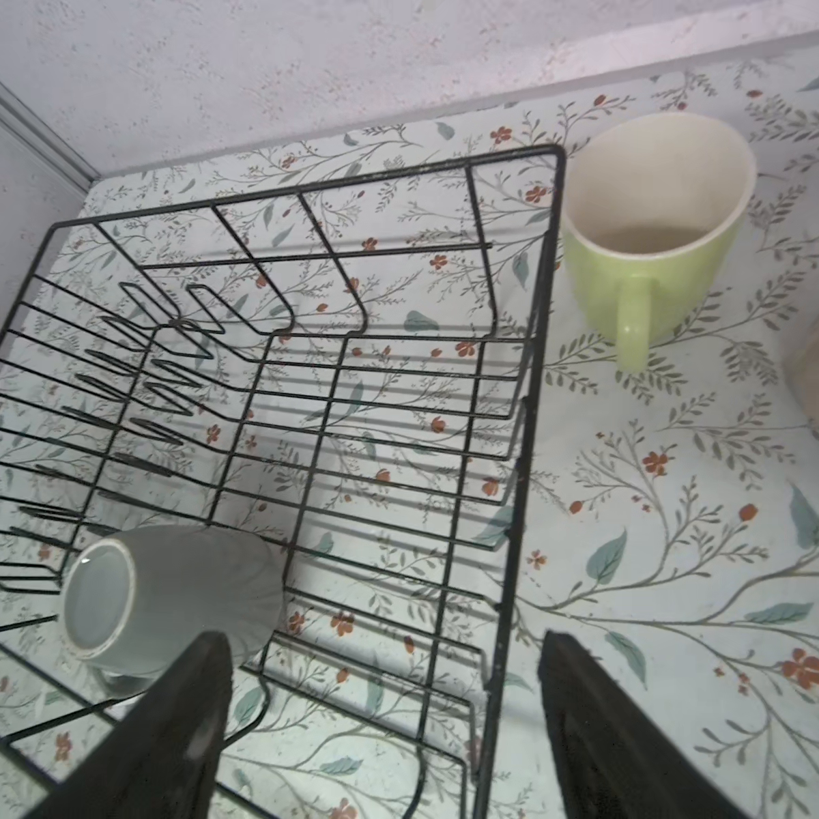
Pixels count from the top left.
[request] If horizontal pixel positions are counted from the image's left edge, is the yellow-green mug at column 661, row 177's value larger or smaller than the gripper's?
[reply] larger
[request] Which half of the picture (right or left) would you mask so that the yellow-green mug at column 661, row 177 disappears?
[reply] right
